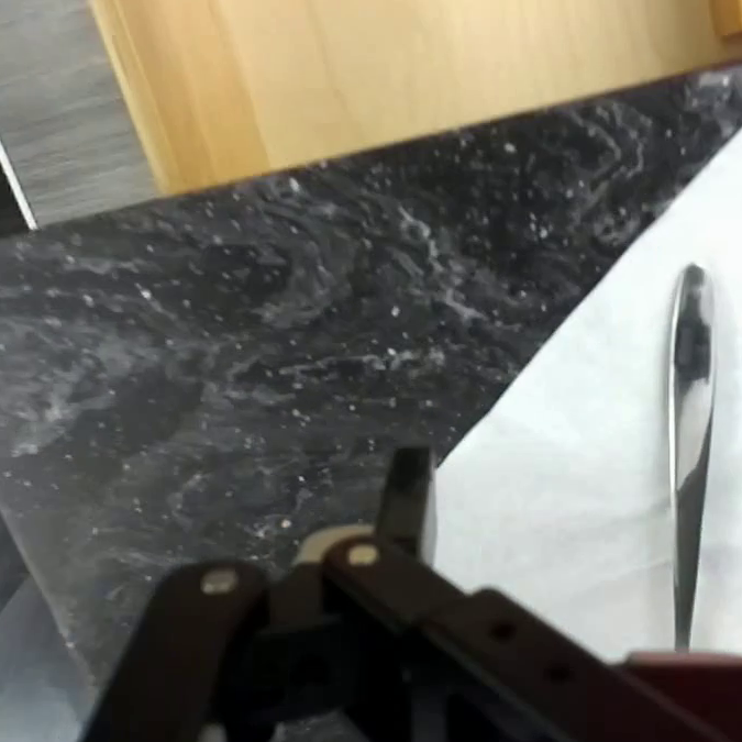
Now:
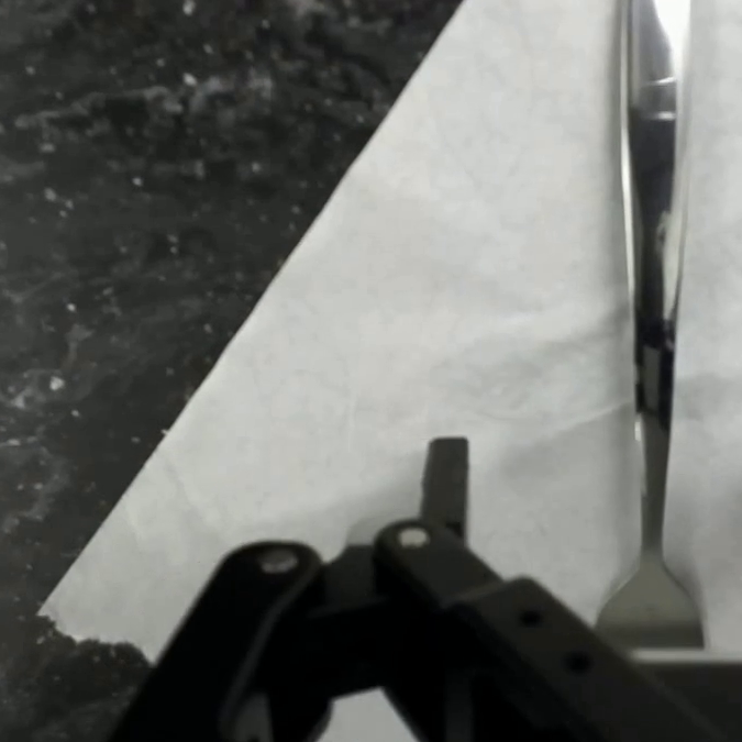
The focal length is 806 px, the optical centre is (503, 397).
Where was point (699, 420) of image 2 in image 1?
[717, 572]
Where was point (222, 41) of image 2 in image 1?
[414, 331]
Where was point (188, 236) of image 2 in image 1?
[381, 441]
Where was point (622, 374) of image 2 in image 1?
[665, 540]
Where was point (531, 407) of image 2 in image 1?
[602, 557]
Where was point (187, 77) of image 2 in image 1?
[390, 350]
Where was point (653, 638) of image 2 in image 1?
hidden
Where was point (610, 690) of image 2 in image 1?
on the gripper
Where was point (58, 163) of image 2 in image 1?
[304, 395]
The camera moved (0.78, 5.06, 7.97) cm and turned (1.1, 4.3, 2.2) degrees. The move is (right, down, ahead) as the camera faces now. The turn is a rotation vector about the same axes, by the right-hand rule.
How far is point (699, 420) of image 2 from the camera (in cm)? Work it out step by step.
Same point in image 1: (717, 572)
Lens distortion: small
With the camera's turn undone = (717, 572) rotated by (-1.1, -4.3, -2.2) degrees = (661, 578)
Parallax in y = 578 - 420 = 158 px
Pixels from centre = 578 - 397 = 181 px
Depth = (focal length × move down - pixels from centre × move ahead) / parallax = (806 × 5.06 - 181 × 7.97) / 158 = (4078.36 - 1442.57) / 158 = 2635.79 / 158 = 16.7 cm
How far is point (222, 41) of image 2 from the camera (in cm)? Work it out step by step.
Same point in image 1: (414, 331)
Lens distortion: small
With the camera's turn undone = (414, 331) rotated by (-1.1, -4.3, -2.2) degrees = (350, 351)
Parallax in y = 351 - 41 = 310 px
Pixels from centre = 351 - 397 = -46 px
Depth = (focal length × move down - pixels from centre × move ahead) / parallax = (806 × 5.06 - (-46) × 7.97) / 310 = (4078.36 - (-366.62)) / 310 = 4444.98 / 310 = 14.3 cm
